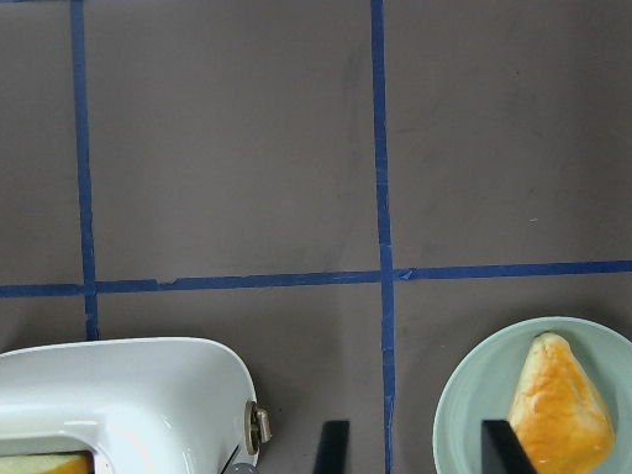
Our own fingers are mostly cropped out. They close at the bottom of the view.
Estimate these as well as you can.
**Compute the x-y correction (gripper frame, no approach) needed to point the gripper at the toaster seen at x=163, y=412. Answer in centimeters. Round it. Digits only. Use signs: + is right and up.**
(-13, -5)

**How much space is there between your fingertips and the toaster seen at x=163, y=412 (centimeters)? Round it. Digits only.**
22

